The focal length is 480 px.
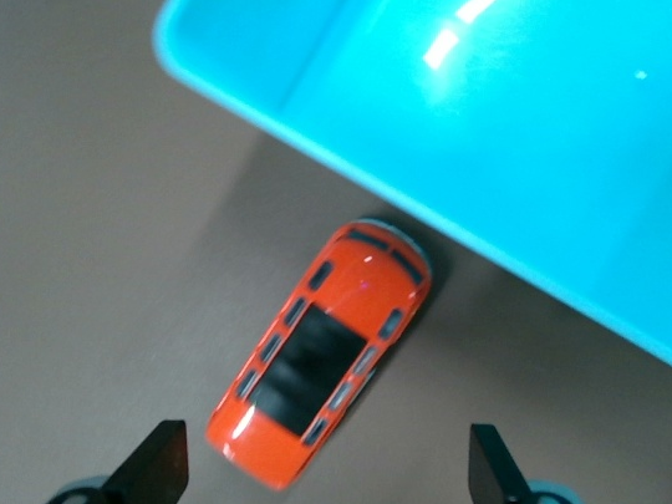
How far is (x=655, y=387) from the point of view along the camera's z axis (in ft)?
0.752

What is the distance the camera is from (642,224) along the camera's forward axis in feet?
0.747

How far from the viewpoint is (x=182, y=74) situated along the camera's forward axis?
0.501 ft

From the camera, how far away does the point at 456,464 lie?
0.242m

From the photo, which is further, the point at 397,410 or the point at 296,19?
the point at 397,410

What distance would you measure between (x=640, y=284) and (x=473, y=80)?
13.1 centimetres

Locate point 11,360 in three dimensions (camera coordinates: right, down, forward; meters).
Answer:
(-0.177, 0.059, 0.270)

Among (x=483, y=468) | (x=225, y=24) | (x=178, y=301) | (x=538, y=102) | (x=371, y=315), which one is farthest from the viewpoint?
(x=178, y=301)

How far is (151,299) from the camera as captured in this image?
0.260 meters

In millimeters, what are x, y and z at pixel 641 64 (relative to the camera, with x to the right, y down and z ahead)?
(149, -92, 227)

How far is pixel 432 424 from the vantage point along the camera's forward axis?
0.797 ft

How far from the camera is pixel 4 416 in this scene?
10.66 inches

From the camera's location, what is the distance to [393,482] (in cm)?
24.6

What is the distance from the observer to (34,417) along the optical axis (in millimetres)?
269

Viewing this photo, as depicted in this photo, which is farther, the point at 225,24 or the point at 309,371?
the point at 309,371

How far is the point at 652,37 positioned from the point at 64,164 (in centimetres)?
30.8

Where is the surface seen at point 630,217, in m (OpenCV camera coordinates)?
(0.145, -0.017, 0.228)

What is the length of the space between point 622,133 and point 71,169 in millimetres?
285

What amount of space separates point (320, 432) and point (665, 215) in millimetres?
194

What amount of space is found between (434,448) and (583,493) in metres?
0.078

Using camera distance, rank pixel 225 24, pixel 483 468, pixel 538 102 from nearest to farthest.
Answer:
pixel 483 468 → pixel 225 24 → pixel 538 102

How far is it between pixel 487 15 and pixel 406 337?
16.6 cm
